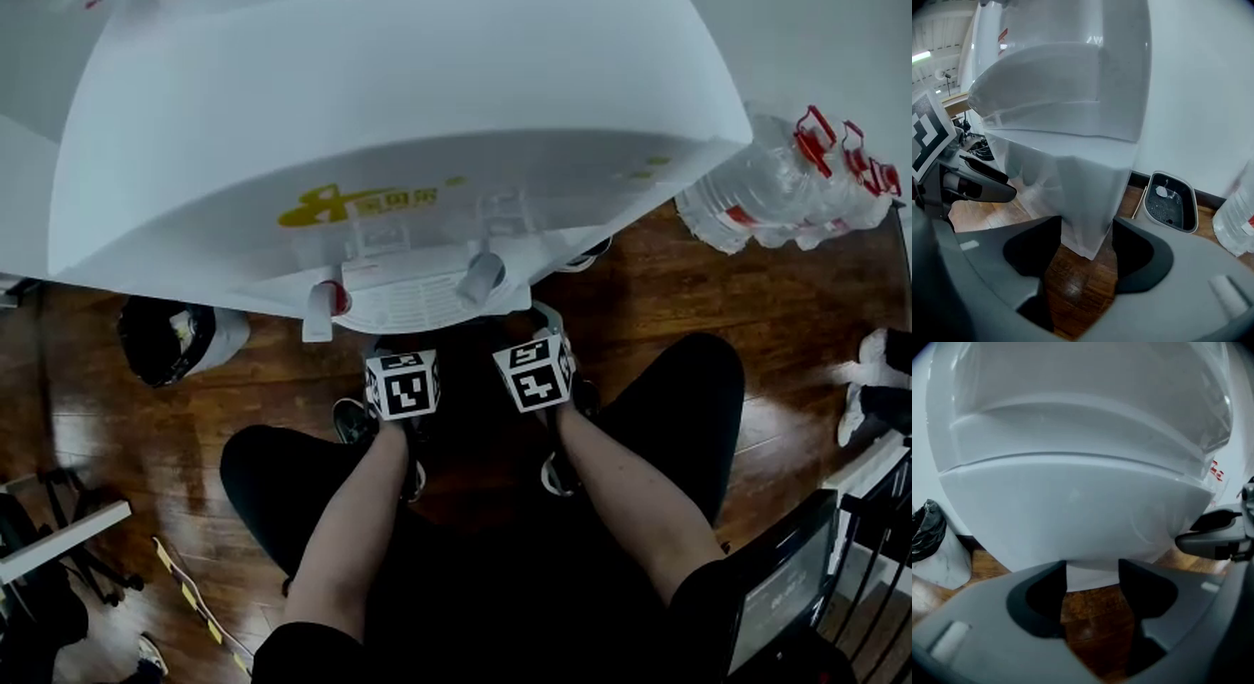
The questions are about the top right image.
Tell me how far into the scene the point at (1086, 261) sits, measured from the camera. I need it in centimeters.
26.7 centimeters.
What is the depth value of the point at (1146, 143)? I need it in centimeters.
35.5 centimeters.
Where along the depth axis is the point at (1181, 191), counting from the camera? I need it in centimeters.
28.4 centimeters.
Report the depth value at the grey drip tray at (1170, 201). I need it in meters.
0.281 meters.
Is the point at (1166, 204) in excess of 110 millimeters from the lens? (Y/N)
Y.
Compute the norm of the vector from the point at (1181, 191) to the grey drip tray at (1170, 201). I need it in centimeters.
6.8 centimeters.
